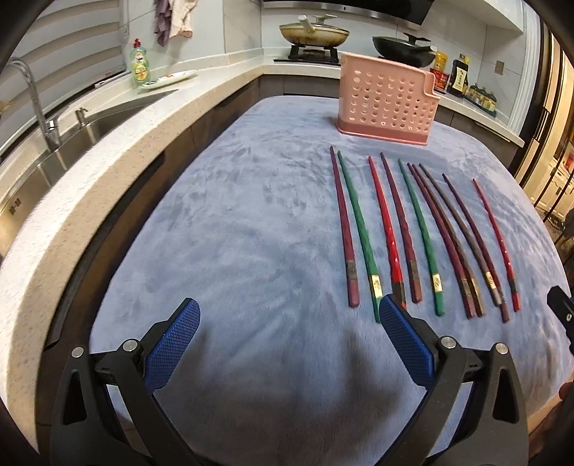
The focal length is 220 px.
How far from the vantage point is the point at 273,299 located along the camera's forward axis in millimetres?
162

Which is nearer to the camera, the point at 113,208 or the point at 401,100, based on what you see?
the point at 113,208

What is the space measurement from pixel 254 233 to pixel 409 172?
0.24m

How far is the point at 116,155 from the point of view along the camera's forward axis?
183mm

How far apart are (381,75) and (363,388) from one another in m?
0.39

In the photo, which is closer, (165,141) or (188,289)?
(188,289)

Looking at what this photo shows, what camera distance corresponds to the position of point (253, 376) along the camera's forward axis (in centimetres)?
12.3

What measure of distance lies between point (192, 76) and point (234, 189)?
1.863 ft

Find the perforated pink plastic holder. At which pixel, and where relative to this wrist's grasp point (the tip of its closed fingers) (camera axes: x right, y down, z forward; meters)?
[386, 104], offset (0.163, -0.248, 0.165)

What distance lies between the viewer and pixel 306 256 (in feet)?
0.61

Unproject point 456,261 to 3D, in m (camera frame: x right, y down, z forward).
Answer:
(0.169, 0.028, 0.172)

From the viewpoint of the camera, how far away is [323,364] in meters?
0.13

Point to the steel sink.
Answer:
[43, 169]

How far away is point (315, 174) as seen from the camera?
263 mm

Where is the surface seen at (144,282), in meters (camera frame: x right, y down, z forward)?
(-0.129, 0.045, 0.165)

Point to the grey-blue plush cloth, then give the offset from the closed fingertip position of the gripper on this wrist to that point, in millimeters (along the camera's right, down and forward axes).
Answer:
(233,233), offset (-50, -34, 72)

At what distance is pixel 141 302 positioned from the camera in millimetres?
153

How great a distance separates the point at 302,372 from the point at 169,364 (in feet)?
0.29

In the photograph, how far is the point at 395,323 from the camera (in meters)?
0.09

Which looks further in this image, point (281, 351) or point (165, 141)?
point (165, 141)
